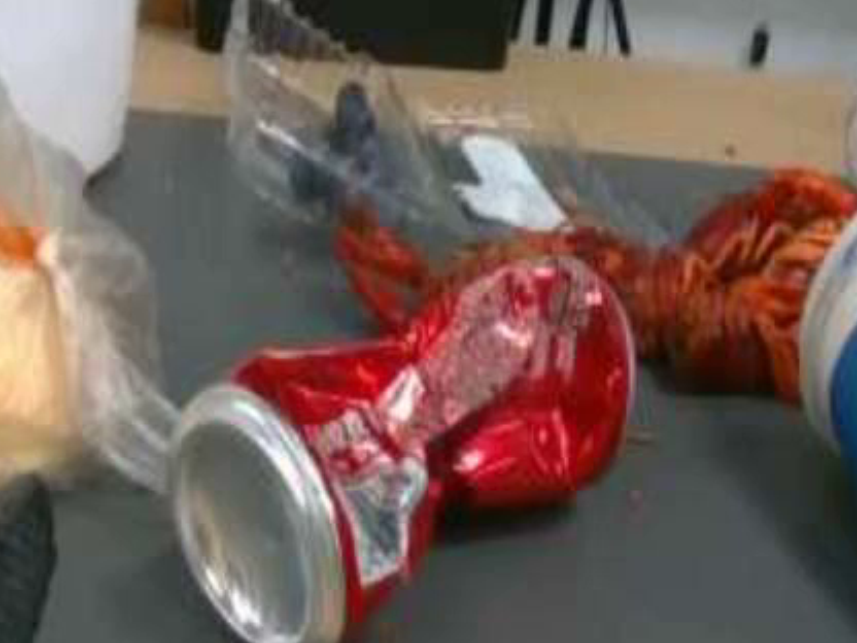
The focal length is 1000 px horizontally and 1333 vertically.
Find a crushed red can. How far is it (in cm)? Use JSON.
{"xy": [320, 464], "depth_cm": 22.4}
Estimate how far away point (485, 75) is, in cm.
73.0
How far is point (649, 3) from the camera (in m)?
2.785
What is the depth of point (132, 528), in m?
0.283
